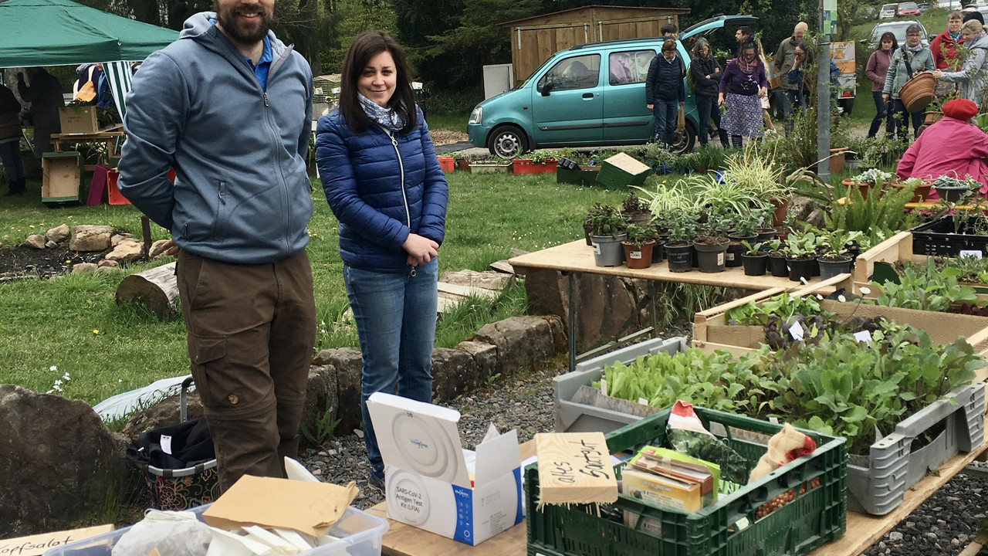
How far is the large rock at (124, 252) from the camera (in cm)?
740.6
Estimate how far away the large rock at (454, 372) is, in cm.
478.5
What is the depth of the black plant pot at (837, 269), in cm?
413.3
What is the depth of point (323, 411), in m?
4.145
